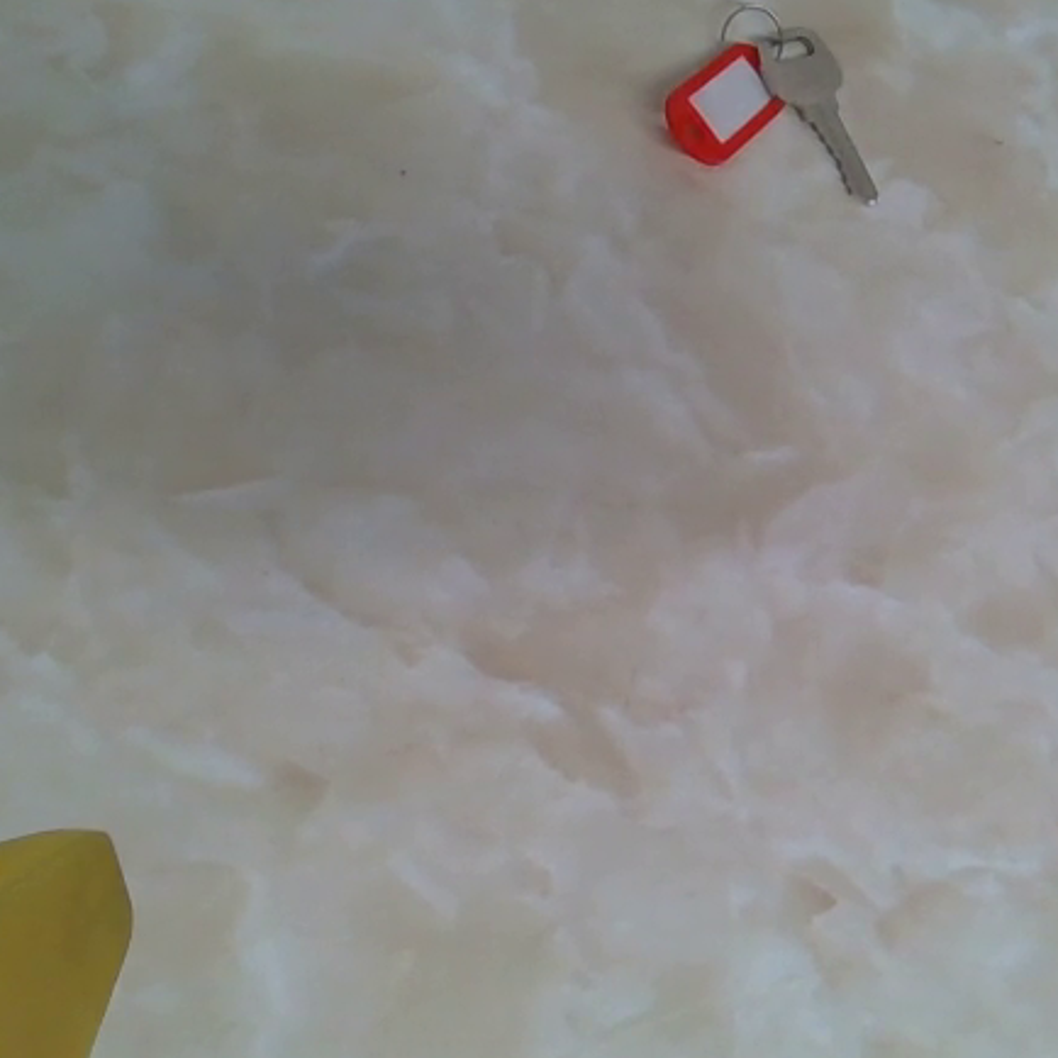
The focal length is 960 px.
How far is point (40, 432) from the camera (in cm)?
20.8
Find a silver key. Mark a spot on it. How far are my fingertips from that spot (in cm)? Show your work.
Where the fingertips would meet: at (603, 887), depth ≈ 9.4 cm
Silver key: at (803, 79), depth ≈ 26.5 cm
Ahead = object depth - fingertip depth = 26.5 - 9.4 = 17.1 cm
Right of the fingertips ≈ 5.7 cm
Down from the fingertips ≈ -16.1 cm
Total distance = sqrt(ahead^2 + right^2 + down^2) = sqrt(17.1^2 + 5.7^2 + (-16.1)^2) = 24.2 cm
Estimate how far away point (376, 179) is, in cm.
23.4
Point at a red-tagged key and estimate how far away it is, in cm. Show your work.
Position in the image: (717, 113)
Edge pixels: (698, 74), (750, 138)
Size in pixels = sqrt((750 - 698)^2 + (138 - 74)^2) = 82 px
Actual size ≈ 2.1 cm
Distance from the camera = focal length * actual size / size in pixels = 960 * 2.1 / 82 = 24.6 cm
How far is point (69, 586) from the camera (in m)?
0.204
